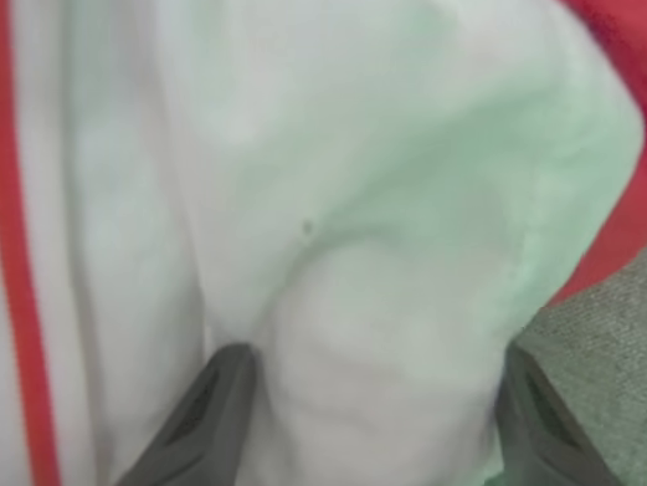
How far away from the viewer does the spot at pixel (637, 474) sit?
A: 21 cm
B: 11 cm
Answer: B: 11 cm
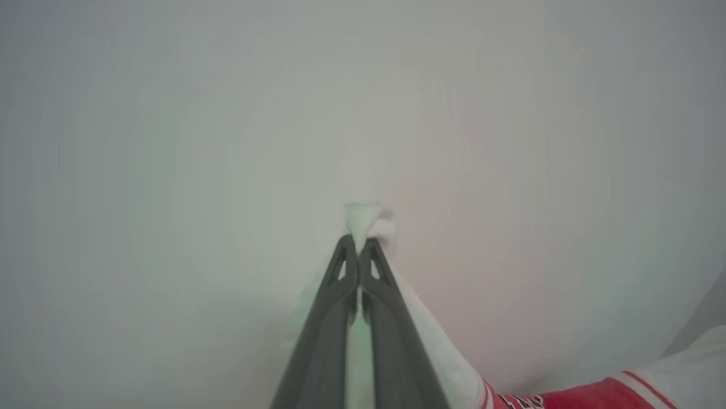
How far away from the viewer does the spot at pixel (137, 89) sit?
A: 15 cm
B: 7 cm
C: 10 cm
Answer: A: 15 cm
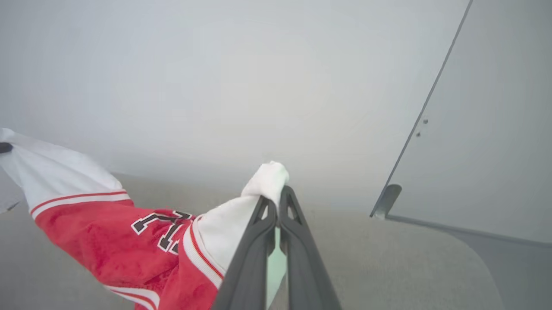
How far away from the viewer does the spot at pixel (386, 265) sit?
A: 56 cm
B: 37 cm
C: 25 cm
Answer: B: 37 cm
